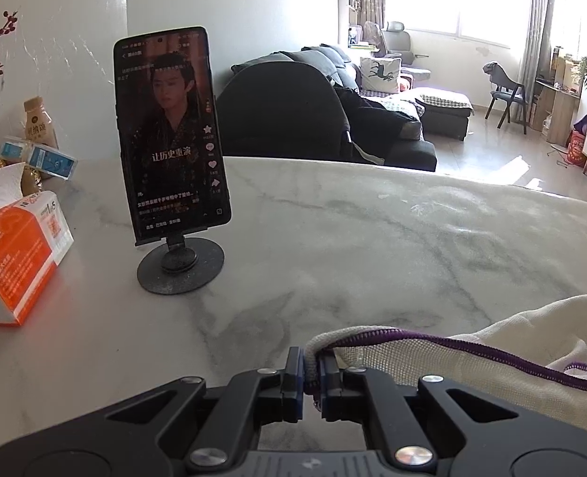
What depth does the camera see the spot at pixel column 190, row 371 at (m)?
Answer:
approximately 0.215 meters
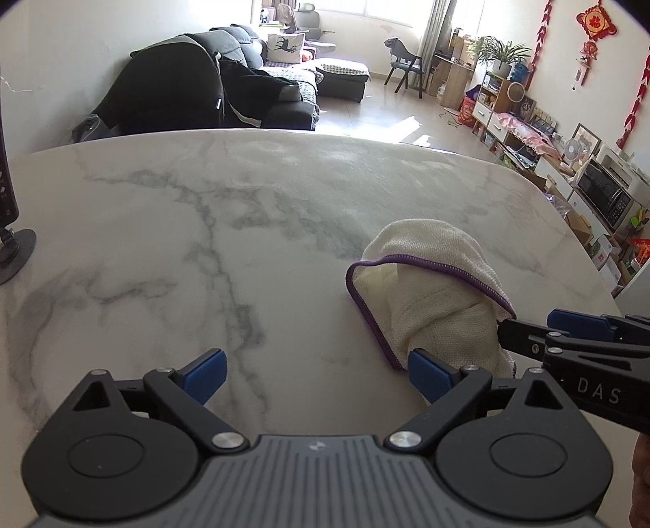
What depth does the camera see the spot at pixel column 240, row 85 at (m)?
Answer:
approximately 0.960 meters
